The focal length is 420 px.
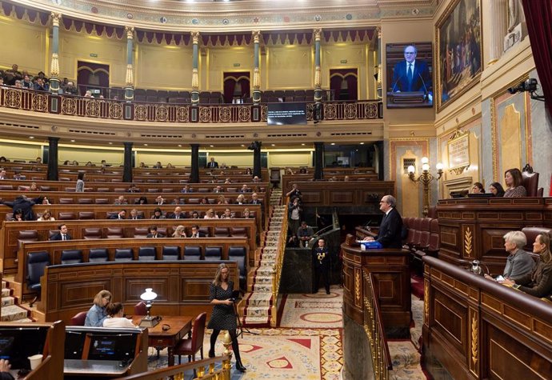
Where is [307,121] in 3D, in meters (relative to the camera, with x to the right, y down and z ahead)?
(1.22, -2.65, 16.00)

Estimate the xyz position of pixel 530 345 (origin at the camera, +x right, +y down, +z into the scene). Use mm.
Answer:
(1161, 707, 1896)

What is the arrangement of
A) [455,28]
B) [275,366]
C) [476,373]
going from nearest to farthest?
[476,373]
[275,366]
[455,28]

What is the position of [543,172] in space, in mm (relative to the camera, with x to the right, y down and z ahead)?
(4407, -290, 6852)

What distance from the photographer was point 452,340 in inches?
118

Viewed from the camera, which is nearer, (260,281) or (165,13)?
(260,281)

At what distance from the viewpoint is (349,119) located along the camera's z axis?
15820mm

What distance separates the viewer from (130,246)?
8.62 m

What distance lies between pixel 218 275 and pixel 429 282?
301cm

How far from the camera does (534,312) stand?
1835mm

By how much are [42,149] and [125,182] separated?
4.87m

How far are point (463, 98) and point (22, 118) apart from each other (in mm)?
13925

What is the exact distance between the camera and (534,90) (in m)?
6.53

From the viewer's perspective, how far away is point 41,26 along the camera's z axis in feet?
57.2

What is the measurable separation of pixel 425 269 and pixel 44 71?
18565 mm

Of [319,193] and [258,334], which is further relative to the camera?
[319,193]

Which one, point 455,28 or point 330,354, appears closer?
point 330,354

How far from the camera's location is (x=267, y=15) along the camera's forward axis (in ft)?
55.2

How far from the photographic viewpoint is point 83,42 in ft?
60.5

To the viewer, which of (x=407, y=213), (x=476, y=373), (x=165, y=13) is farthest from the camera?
(x=165, y=13)

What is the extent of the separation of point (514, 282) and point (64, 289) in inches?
266

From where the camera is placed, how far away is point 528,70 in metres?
7.19

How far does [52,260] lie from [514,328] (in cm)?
799
